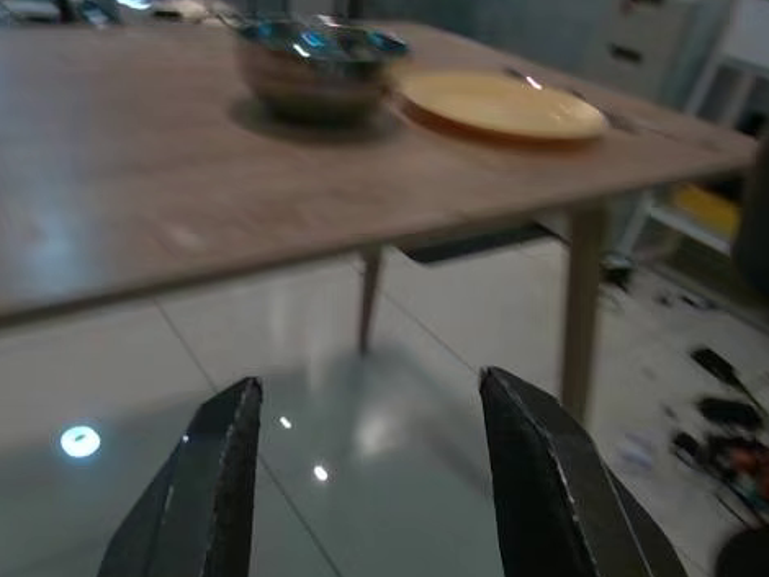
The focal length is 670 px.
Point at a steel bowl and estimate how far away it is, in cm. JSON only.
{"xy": [319, 74], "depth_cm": 54.3}
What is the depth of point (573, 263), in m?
0.80
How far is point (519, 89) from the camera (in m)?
0.73
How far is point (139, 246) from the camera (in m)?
0.38
